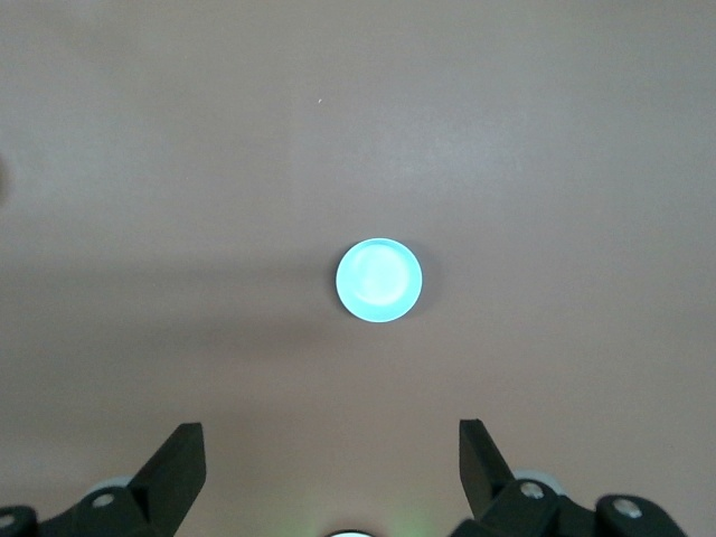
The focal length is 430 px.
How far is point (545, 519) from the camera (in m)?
0.10
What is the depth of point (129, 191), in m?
0.64
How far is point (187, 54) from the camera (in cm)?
60.6
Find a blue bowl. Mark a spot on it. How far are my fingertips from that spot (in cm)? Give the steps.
Where the fingertips would meet: pixel (332, 427), depth ≈ 16.4 cm
Blue bowl: pixel (379, 280), depth ≈ 64.5 cm
Ahead = object depth - fingertip depth = 64.5 - 16.4 = 48.1 cm
Right of the fingertips ≈ 3.9 cm
Down from the fingertips ≈ -4.5 cm
Straight-line distance = √(ahead² + right² + down²) = √(48.1² + 3.9² + (-4.5)²) = 48.5 cm
